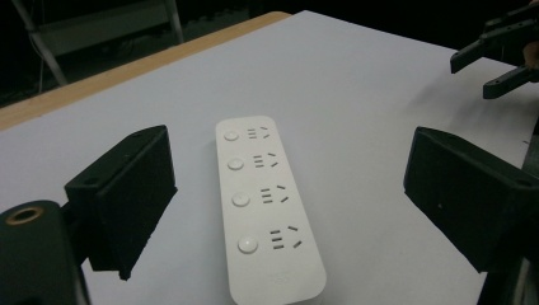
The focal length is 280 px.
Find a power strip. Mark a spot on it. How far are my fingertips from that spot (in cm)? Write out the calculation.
Where the fingertips would meet: at (294, 157), depth: about 11.2 cm
Power strip: at (273, 261), depth: about 19.7 cm
Forward = object depth - fingertip depth = 19.7 - 11.2 = 8.5 cm
Right of the fingertips: about -0.7 cm
Down from the fingertips: about 7.6 cm
Straight-line distance = sqrt(forward^2 + right^2 + down^2) = sqrt(8.5^2 + (-0.7)^2 + 7.6^2) = 11.4 cm
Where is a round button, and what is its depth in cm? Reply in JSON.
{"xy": [248, 244], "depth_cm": 20.4}
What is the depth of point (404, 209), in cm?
26.6
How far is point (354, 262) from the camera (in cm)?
22.8
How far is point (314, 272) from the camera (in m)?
0.19
